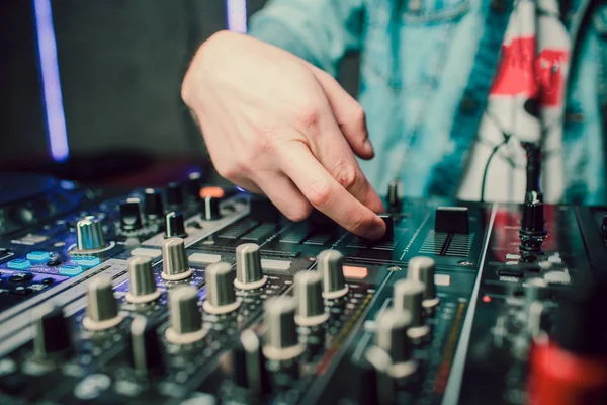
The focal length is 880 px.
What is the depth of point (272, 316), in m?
0.265
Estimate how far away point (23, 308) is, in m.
0.307
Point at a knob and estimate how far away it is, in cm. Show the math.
Position in the image: (396, 341)
Opposite edges: (388, 309), (404, 376)
Size in the image = sqrt((404 - 388)^2 + (376 - 309)^2) = 69 px
Real size ≈ 2.0 cm
Distance = focal length * real size / size in the image = 880 * 2.0 / 69 = 25.5 cm
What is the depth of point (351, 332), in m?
0.280
